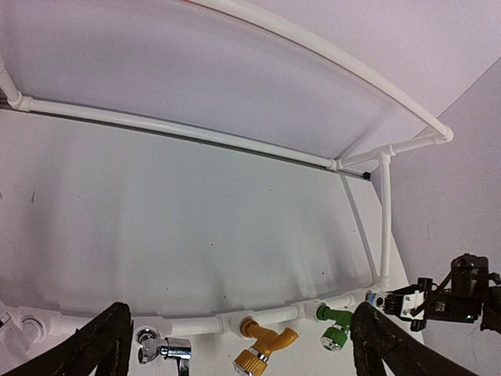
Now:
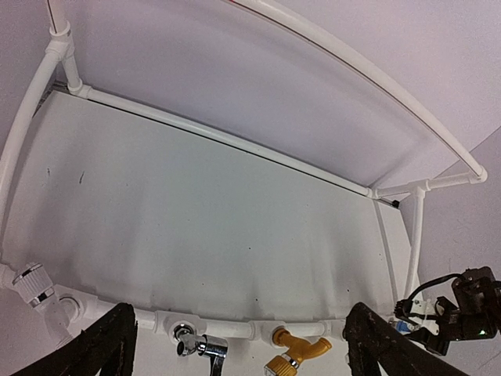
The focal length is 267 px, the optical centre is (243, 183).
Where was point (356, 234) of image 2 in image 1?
[325, 211]
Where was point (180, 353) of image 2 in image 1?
[141, 361]
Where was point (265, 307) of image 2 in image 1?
[233, 298]
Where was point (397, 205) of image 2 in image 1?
[368, 177]
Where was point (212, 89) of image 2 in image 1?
[155, 82]
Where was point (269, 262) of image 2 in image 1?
[233, 253]
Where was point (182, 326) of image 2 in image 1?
[145, 330]
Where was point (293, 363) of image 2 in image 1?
[262, 356]
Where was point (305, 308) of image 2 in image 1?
[277, 295]
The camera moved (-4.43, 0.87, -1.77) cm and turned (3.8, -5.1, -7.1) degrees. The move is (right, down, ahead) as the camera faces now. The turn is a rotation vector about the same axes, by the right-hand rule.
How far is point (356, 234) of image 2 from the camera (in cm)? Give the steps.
In image 1: (325, 211)
Lens distortion: too large to triangulate
Depth by eye ≈ 66.1 cm
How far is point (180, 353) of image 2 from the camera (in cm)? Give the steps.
In image 1: (141, 361)
Lens distortion: too large to triangulate
Depth by eye ≈ 23.9 cm
